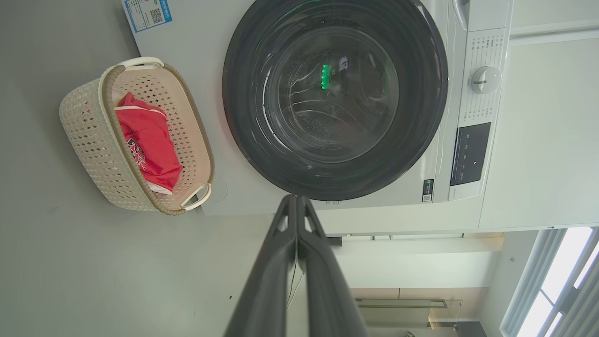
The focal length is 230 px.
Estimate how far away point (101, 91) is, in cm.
28.5
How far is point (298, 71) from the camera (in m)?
0.477
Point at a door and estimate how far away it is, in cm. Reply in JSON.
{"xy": [334, 100], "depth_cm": 50.7}
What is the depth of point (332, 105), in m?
0.512
